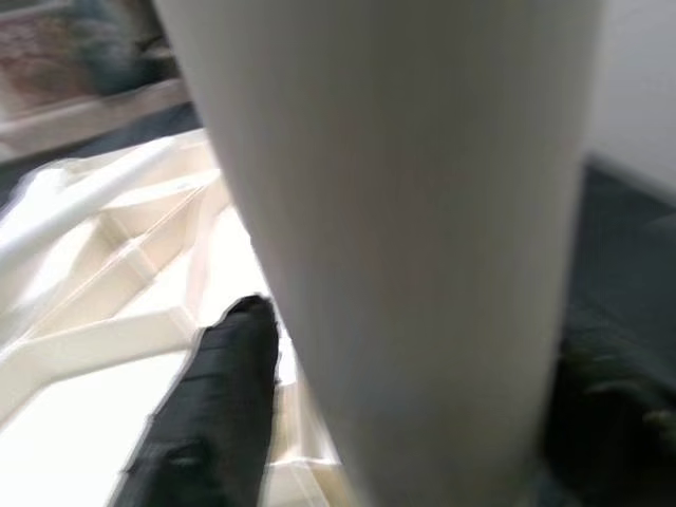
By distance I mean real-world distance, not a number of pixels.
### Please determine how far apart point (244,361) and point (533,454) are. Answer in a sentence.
A straight line from point (244,361) to point (533,454) would be 49 millimeters long.

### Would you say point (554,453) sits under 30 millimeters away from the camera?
No

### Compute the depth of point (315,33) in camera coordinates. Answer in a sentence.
In this image, the depth of point (315,33) is roughly 39 millimeters.

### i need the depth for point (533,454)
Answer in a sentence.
The distance from the camera to point (533,454) is 67 millimeters.

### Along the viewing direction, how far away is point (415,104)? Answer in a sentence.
The distance from the camera to point (415,104) is 40 millimeters.

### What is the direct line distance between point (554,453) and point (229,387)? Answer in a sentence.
distance from point (554,453) to point (229,387) is roughly 51 millimeters

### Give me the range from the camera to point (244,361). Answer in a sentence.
Point (244,361) is at a depth of 74 millimeters.

